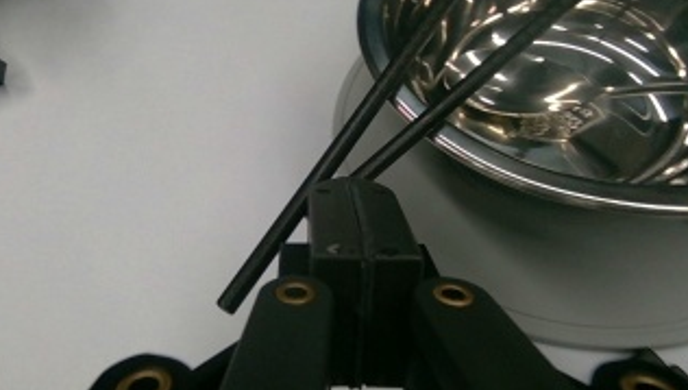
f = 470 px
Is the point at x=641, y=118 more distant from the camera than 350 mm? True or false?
False
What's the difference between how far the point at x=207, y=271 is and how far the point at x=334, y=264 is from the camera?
83 mm
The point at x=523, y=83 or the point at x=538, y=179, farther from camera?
The point at x=523, y=83
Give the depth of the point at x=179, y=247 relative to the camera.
165 mm
